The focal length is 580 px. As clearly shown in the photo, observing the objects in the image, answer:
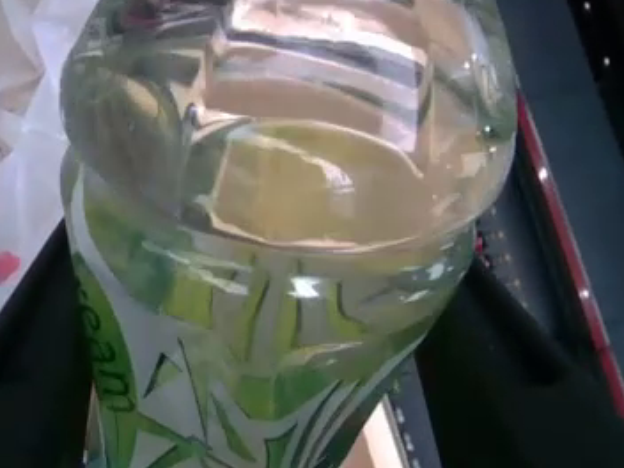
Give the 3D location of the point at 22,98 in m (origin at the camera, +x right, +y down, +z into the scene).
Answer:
(-0.187, -0.088, 0.350)

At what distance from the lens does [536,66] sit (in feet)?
6.541

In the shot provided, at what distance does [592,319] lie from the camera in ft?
6.081

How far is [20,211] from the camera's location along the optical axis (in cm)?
31.7

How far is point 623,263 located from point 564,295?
8.01 inches

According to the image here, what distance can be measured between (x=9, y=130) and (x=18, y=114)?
0.013 meters

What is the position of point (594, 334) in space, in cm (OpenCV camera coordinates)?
(80.4, 29.2, 184.8)

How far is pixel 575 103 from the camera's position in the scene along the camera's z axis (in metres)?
2.013

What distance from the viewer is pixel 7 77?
0.349m

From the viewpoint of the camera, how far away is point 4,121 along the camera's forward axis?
33.9cm

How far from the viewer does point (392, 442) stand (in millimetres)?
422

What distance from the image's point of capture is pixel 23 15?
0.353 m

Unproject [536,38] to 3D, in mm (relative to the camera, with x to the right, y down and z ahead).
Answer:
(700, -627, 2008)

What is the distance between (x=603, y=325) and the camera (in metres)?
1.887
